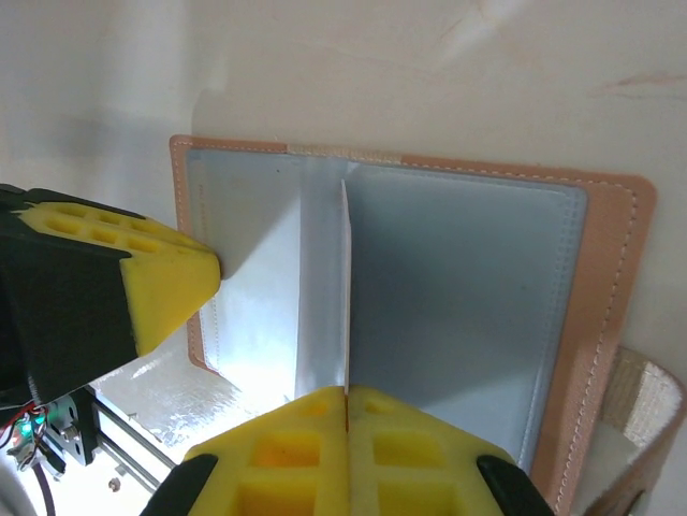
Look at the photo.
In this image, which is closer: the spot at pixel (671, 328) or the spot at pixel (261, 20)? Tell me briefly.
The spot at pixel (671, 328) is nearer the lens.

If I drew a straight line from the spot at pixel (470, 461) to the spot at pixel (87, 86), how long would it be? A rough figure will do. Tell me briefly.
Roughly 9 inches.

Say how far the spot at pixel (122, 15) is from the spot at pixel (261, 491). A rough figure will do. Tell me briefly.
They're about 8 inches apart.

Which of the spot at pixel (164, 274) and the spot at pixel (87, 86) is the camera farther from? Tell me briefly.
The spot at pixel (87, 86) is the farther one.

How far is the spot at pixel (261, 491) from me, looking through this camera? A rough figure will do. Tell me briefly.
About 2 inches from the camera.

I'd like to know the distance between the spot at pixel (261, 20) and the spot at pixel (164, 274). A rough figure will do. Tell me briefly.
I get 3 inches.

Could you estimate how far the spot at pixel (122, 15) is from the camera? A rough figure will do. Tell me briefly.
Around 7 inches.

